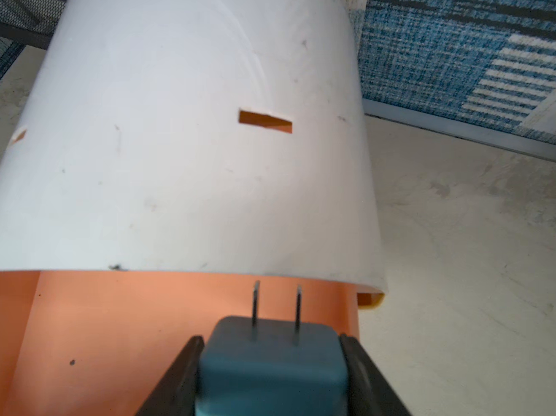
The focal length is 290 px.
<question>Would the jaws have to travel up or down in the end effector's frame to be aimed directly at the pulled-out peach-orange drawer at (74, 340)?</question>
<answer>You'd move down.</answer>
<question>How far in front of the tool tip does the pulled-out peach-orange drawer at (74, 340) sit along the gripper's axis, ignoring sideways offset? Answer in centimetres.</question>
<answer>4.8 cm or so.</answer>
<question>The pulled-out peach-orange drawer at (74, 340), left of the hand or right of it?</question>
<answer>Looks like left.</answer>
